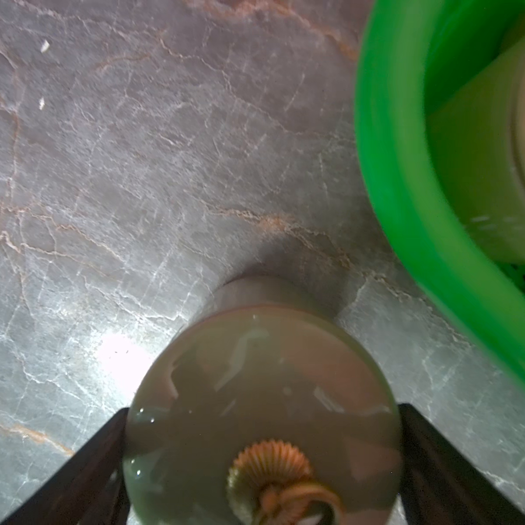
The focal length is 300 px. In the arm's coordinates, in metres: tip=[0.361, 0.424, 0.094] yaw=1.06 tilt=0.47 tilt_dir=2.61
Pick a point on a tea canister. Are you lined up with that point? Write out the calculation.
Tea canister: pixel (262, 399)
Going straight down, the gripper lands at: (262, 425)
Gap right in the picture ~ 0.000 m
Gap up in the picture ~ 0.016 m
Picture right, in the arm's axes = (cos(yaw), sin(yaw)) = (cos(1.06), sin(1.06)) = (0.489, 0.872)
Picture up, in the arm's axes = (-sin(yaw), cos(yaw)) = (-0.872, 0.489)
Move = gap right * picture right + gap up * picture up = 0.000 * (0.489, 0.872) + 0.016 * (-0.872, 0.489) = (-0.014, 0.008) m
Goal = tip + move = (0.361, 0.424) + (-0.014, 0.008) = (0.347, 0.432) m
Distance to move = sqrt((-0.014)**2 + 0.008**2) = 0.016 m
Lined up (within 0.02 m)? 0.016 < 0.02, so yes
